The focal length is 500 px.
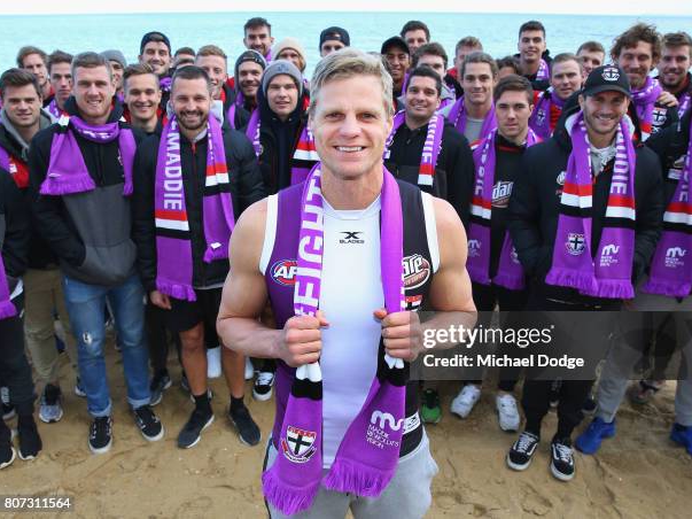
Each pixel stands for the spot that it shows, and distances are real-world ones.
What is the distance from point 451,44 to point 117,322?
34498mm

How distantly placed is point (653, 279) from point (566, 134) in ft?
3.99

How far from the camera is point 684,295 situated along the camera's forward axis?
344 centimetres

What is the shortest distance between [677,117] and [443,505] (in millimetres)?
3731

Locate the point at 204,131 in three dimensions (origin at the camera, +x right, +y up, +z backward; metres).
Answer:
(-0.98, 0.89, -3.50)

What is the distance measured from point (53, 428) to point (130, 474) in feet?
3.11

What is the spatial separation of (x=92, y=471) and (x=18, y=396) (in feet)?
2.51

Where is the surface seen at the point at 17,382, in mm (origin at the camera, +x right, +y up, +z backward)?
(-2361, -888, -3626)

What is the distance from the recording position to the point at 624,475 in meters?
3.61

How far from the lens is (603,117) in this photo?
3110mm

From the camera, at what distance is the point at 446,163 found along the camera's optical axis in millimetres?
3890

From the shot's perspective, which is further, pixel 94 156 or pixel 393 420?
pixel 94 156

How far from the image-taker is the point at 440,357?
2.96 meters

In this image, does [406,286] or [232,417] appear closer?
[406,286]

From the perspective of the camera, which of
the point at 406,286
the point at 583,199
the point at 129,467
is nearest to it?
the point at 406,286

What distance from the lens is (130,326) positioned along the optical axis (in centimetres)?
380

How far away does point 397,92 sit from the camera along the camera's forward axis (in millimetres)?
5956

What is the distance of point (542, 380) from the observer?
3534 millimetres

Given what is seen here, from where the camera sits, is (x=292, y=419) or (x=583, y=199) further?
(x=583, y=199)

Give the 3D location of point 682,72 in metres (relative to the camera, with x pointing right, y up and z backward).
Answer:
(3.21, 1.78, -4.81)

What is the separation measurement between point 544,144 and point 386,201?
203 cm

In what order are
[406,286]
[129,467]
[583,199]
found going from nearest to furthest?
[406,286] < [583,199] < [129,467]

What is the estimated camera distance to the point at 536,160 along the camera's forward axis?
11.0ft
